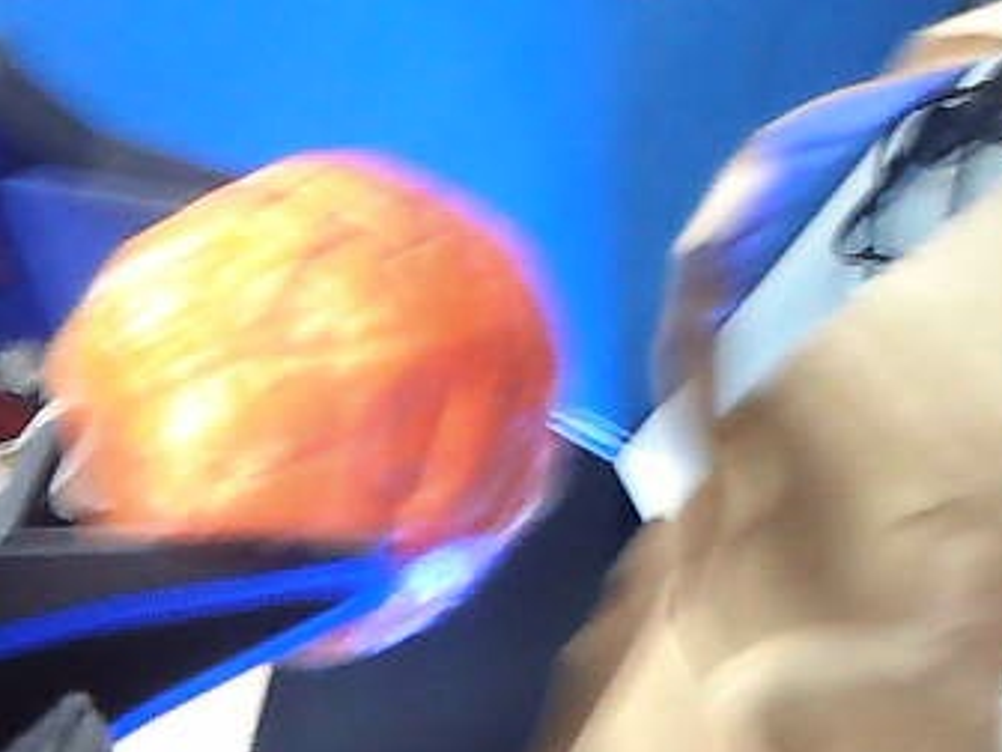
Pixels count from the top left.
Please work out how wide the glossy wrinkled orange is. (in centimeters) -> 7.4 cm
Find the distance between the glossy wrinkled orange and the camera. (in centimeters) -> 19.2 cm
